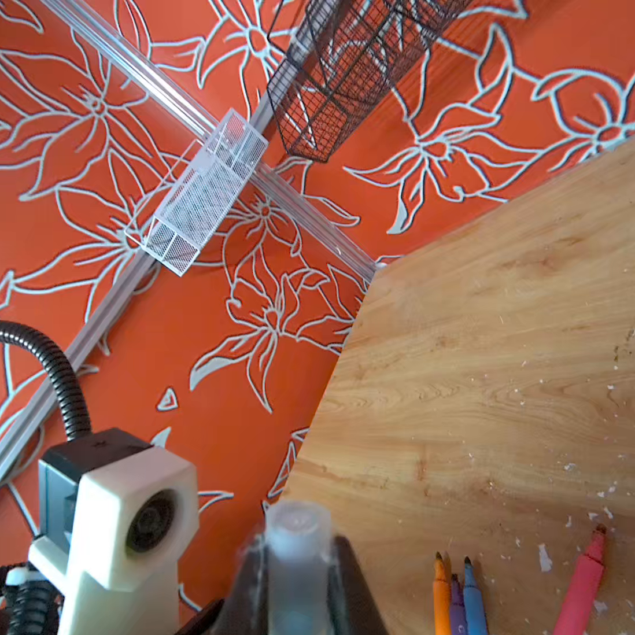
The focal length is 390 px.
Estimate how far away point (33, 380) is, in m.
0.612
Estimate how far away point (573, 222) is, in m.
0.481
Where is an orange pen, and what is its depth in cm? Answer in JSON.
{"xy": [441, 589], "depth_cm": 35.5}
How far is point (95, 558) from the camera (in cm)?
11.3
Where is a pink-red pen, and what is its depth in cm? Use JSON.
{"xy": [572, 620], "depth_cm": 26.5}
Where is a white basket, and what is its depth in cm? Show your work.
Position in the image: (202, 196)
Endpoints: (158, 260), (249, 127)
Apparent size = √((249 - 158)² + (260 - 127)²) = 161 px
Real size ≈ 28.1 cm
Depth = focal length × real size / apparent size = 390 × 28.1 / 161 = 68.1 cm
